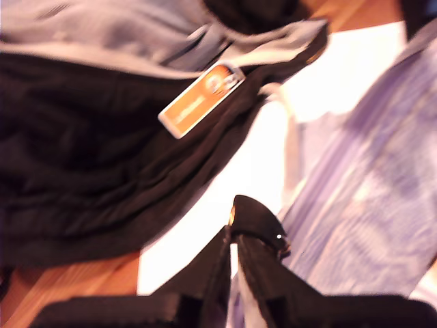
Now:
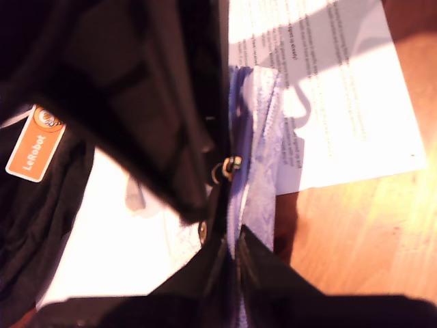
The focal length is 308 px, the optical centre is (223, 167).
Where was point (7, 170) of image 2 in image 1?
[161, 114]
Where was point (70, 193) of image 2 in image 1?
[223, 152]
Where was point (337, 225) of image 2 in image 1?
out of view
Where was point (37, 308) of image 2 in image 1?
[144, 252]
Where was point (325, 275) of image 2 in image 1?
out of view
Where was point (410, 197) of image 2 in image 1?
out of view
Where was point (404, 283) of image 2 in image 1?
out of view
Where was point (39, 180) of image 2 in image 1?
[182, 136]
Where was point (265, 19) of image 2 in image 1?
out of view
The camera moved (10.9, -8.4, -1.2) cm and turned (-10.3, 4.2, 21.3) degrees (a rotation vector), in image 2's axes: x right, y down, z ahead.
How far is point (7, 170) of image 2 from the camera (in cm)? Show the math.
Same point in image 1: (161, 114)
Lens distortion: small
Without the rotation = (161, 114) rotated by (10.3, -4.2, -21.3) degrees = (108, 87)
Parallax in x = 108 - 7 = 101 px
Pixels from centre = 108 - 223 = -115 px
Depth = (focal length * move right - pixels from centre * move ahead) / parallax = (308 * 10.9 - (-115) * (-1.2)) / 101 = (3357.2 - 138) / 101 = 3219.2 / 101 = 31.9 cm
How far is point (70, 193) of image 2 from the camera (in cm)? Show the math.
Same point in image 1: (223, 152)
Lens distortion: small
Without the rotation = (223, 152) rotated by (10.3, -4.2, -21.3) degrees = (185, 102)
Parallax in x = 185 - 70 = 115 px
Pixels from centre = 185 - 223 = -38 px
Depth = (focal length * move right - pixels from centre * move ahead) / parallax = (308 * 10.9 - (-38) * (-1.2)) / 115 = (3357.2 - 45.6) / 115 = 3311.6 / 115 = 28.8 cm
